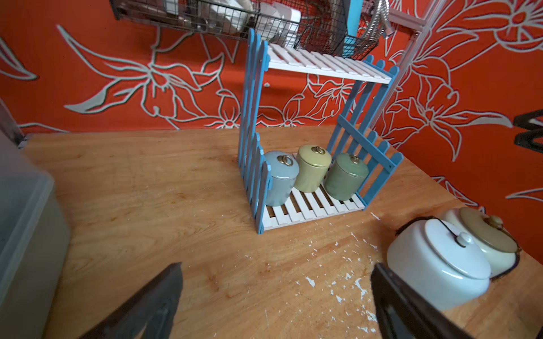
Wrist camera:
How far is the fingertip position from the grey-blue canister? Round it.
The separation between the fingertips and the grey-blue canister measures 27 cm.
